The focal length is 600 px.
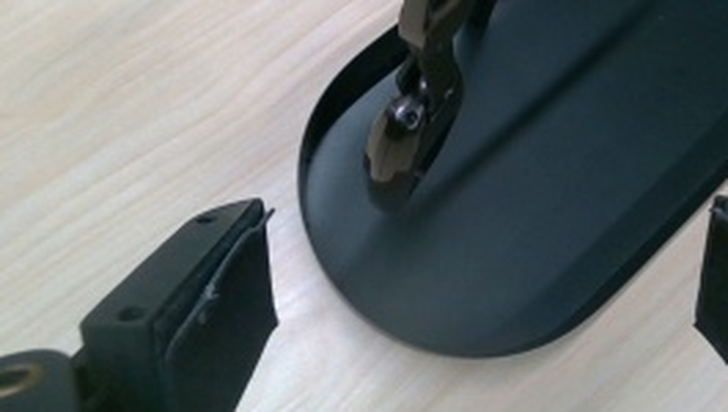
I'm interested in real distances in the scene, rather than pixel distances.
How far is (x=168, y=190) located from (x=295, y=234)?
6.1 cm

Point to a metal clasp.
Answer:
(421, 70)

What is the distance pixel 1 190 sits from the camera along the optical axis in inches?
11.17

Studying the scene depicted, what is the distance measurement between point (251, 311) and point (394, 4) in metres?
0.254

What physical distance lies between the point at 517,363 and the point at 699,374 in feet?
0.277

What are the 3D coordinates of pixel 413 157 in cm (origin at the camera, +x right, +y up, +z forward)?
(1.7, 1.6, 20.3)

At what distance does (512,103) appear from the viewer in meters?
0.293

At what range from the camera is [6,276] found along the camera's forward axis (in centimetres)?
27.3

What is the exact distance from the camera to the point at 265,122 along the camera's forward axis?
29.3 cm

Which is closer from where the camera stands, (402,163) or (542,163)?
(402,163)

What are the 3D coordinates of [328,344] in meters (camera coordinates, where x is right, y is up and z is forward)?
(-0.015, -0.060, 0.263)

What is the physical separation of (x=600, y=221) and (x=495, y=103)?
7.7 cm

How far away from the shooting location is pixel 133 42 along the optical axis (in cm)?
30.4

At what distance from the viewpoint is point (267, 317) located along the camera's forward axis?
3.84 inches

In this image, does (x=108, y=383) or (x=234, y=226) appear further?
(x=234, y=226)

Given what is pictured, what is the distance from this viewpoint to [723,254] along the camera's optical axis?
0.085 metres

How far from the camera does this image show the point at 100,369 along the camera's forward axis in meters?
0.068

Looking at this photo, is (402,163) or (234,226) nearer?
(234,226)
